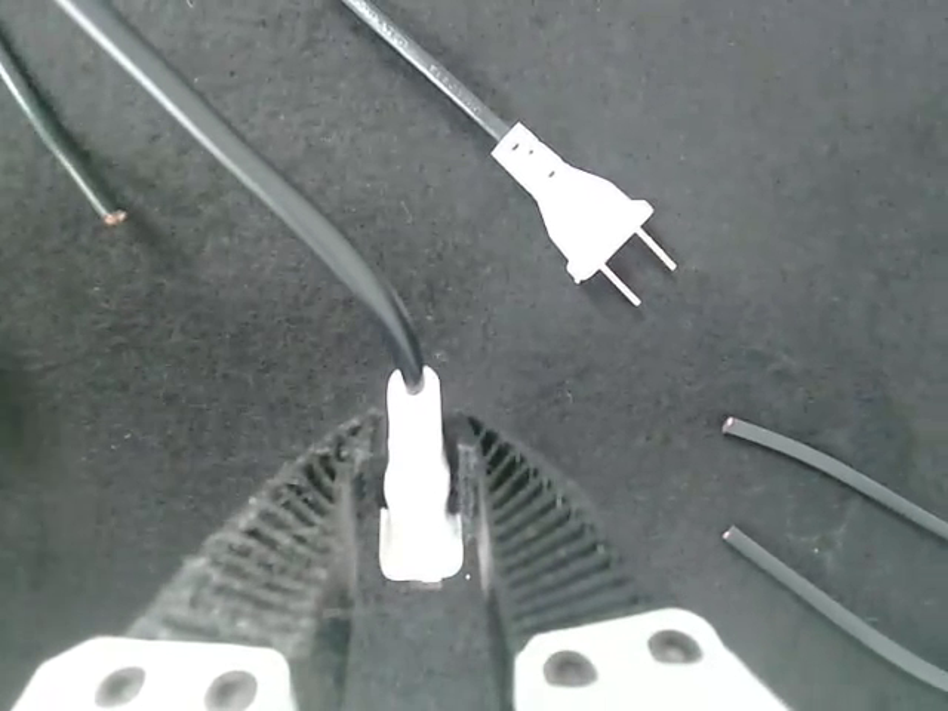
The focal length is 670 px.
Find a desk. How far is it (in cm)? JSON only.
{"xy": [770, 120], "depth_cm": 16.8}
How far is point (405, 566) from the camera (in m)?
0.117
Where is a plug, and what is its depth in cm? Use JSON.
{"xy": [416, 491], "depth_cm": 11.5}
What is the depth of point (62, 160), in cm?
16.5
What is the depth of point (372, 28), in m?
0.169
